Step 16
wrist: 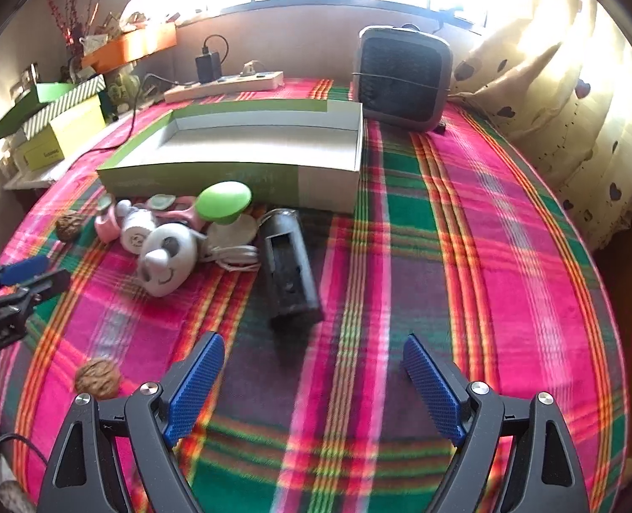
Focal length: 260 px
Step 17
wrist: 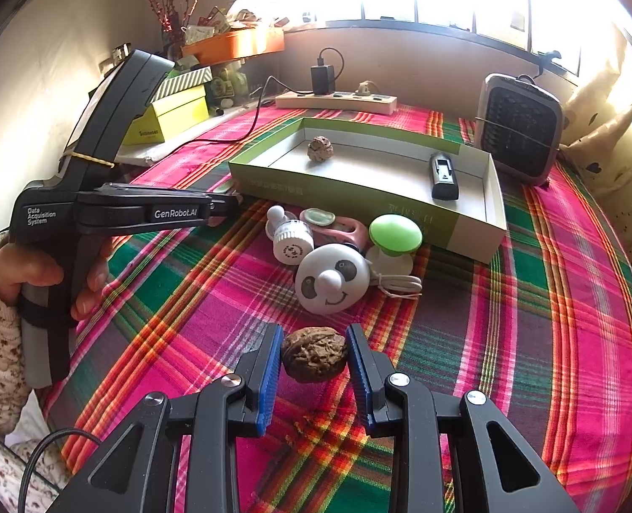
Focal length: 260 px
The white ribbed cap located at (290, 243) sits 16.4 cm from the camera.
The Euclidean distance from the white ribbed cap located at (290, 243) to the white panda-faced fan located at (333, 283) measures 4.2 cm.
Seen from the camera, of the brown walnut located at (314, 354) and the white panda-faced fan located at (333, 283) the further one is the white panda-faced fan.
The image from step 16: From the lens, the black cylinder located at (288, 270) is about 12.1 cm away.
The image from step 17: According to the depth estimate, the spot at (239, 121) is 44.7 cm from the camera.
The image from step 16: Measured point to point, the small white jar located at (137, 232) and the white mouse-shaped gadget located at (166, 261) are 4.3 cm apart.
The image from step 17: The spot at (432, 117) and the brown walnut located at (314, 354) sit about 51.0 cm from each other.
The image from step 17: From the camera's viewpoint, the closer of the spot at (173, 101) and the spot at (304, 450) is the spot at (304, 450).
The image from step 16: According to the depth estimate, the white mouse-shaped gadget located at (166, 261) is 12.1 cm from the camera.
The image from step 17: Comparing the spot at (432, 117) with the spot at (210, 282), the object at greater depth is the spot at (432, 117).
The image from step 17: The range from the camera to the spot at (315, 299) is 14.3 cm.
